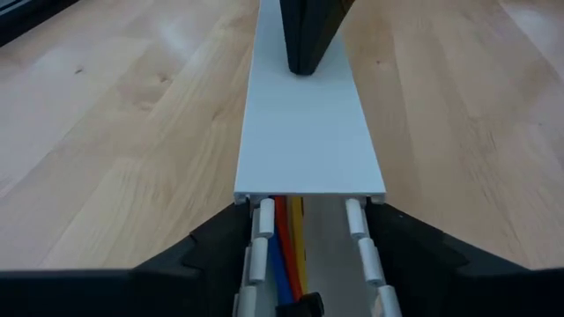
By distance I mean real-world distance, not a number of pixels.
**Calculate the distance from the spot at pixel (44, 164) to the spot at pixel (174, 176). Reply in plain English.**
Just about 76 mm.

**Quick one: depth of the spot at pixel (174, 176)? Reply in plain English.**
Roughly 156 mm from the viewpoint.

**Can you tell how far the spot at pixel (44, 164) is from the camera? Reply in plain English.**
160 mm.

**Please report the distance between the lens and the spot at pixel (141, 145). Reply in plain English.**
Somewhere near 171 mm.

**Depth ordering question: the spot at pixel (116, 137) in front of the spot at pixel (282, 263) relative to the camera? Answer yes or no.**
no

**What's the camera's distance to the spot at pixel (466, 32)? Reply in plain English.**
It's roughly 277 mm from the lens.

